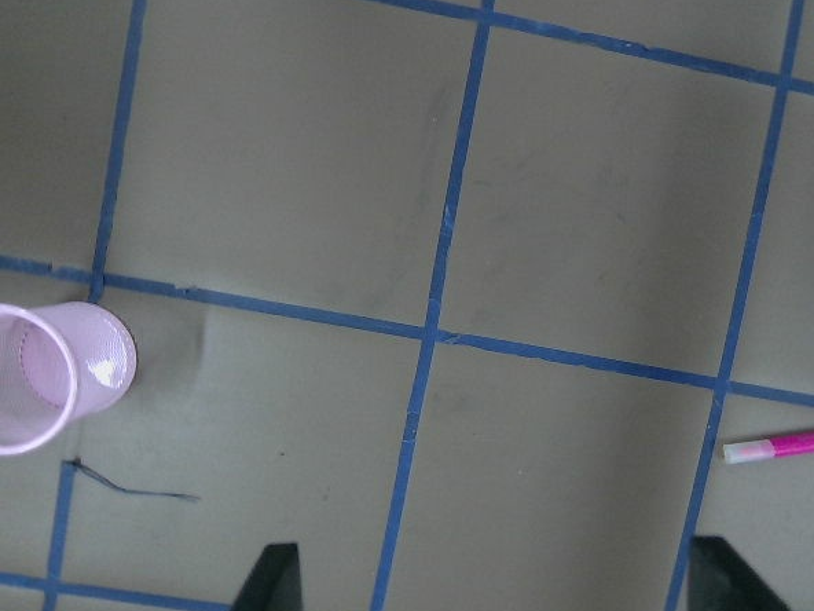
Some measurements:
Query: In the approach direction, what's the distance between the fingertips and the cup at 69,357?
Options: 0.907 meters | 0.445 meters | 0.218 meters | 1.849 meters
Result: 0.218 meters
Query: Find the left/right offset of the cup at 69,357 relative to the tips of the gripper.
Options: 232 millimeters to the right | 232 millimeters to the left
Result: 232 millimeters to the left
